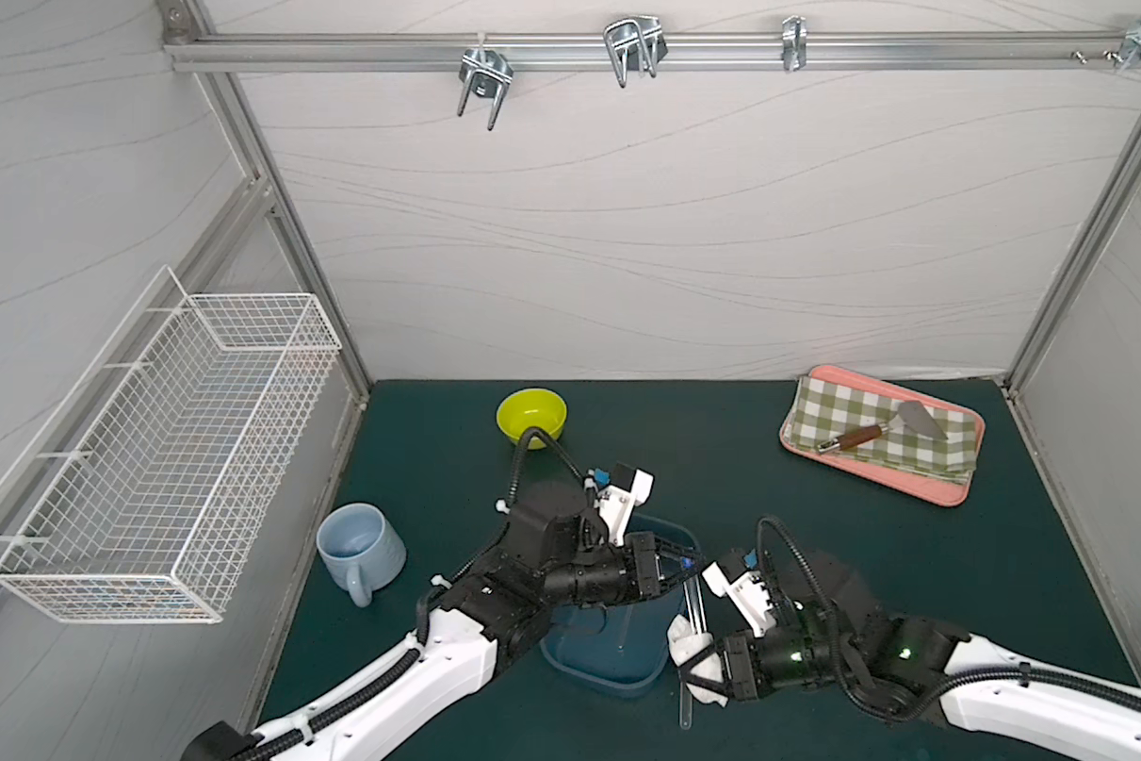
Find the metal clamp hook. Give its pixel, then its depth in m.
(632, 45), 0.784 m
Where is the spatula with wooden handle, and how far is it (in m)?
(912, 415), 1.176 m
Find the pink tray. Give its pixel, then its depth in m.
(928, 449), 1.142 m
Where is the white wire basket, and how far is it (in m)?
(138, 496), 0.689 m
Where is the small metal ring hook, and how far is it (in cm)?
(794, 53), 79.5 cm
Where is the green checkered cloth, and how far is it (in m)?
(858, 417), 1.185 m
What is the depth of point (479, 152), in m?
0.943
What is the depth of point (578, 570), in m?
0.670
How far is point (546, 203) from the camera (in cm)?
100.6
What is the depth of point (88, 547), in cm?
63.5
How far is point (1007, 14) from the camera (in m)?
0.820
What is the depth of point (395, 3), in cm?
80.0
